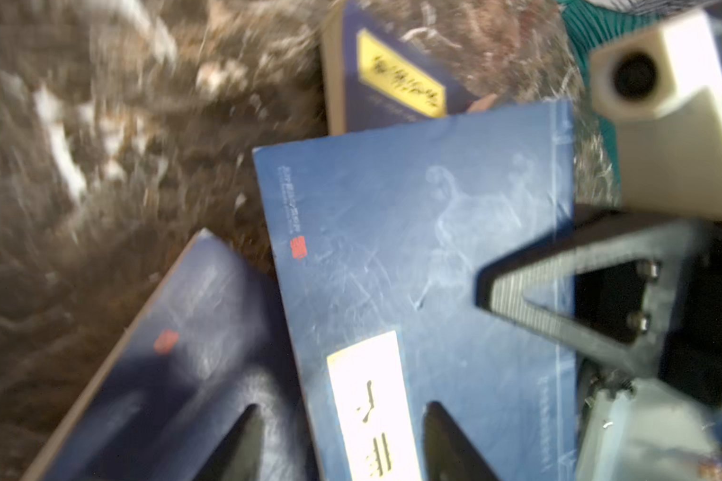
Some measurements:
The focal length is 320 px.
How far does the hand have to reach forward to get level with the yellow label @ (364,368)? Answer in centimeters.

3 cm in the pointing direction.

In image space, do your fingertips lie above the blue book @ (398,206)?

No.

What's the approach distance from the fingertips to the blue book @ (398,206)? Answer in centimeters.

5 cm.

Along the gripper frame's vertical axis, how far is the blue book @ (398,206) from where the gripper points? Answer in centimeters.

The up/down offset of the blue book @ (398,206) from the tool axis, in the tool frame, is 4 cm up.

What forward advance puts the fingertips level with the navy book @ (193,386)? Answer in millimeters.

The navy book @ (193,386) is 16 mm ahead.

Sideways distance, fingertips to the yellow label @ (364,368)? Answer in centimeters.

1 cm right to line up with the yellow label @ (364,368).

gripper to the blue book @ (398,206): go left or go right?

Easy: right.

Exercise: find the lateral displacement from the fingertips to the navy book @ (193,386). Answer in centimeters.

About 5 cm left.

